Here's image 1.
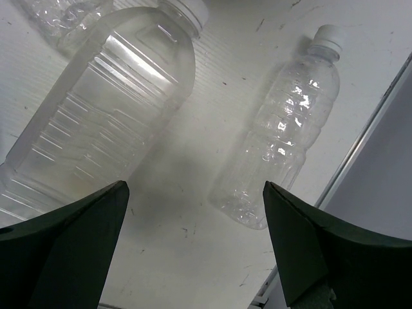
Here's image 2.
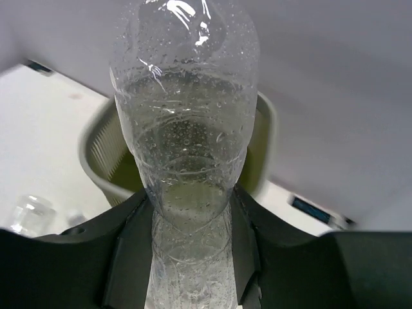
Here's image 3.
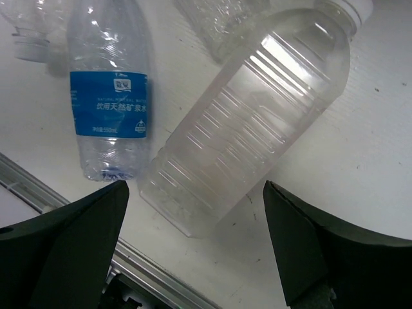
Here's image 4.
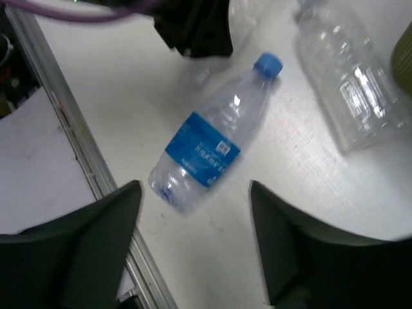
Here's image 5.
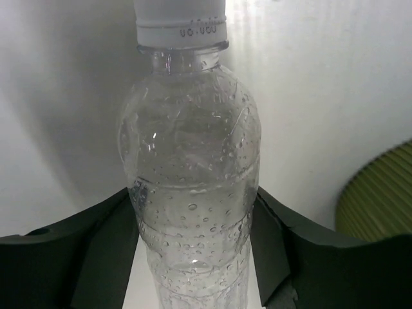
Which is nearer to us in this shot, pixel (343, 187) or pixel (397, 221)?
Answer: pixel (397, 221)
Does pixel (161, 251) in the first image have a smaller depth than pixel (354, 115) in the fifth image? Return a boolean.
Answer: false
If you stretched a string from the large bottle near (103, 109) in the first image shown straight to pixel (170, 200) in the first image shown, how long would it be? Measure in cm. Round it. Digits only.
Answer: 14
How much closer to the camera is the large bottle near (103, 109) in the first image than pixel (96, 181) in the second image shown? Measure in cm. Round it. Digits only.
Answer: 11
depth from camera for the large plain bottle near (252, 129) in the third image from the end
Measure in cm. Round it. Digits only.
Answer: 19
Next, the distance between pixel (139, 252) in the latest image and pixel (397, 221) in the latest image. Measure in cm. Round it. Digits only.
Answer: 18
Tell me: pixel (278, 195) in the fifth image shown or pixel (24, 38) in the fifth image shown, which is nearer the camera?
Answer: pixel (24, 38) in the fifth image shown
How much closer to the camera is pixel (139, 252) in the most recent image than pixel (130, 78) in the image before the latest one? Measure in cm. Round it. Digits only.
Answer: 21
